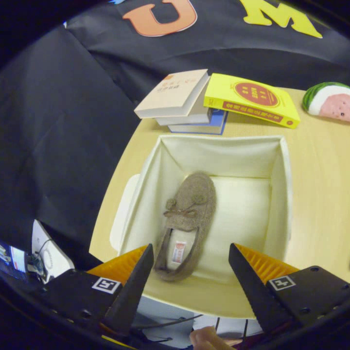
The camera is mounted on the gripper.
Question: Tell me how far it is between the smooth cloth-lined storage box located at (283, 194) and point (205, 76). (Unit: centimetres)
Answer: 49.3cm

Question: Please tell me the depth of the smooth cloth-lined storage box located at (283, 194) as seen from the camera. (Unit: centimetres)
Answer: 15.4cm

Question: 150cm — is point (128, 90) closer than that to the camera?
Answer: Yes

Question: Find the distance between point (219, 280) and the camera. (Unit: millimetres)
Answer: 218mm

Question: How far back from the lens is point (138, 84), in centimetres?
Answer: 71.4cm

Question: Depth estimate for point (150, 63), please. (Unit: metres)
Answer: 0.569m

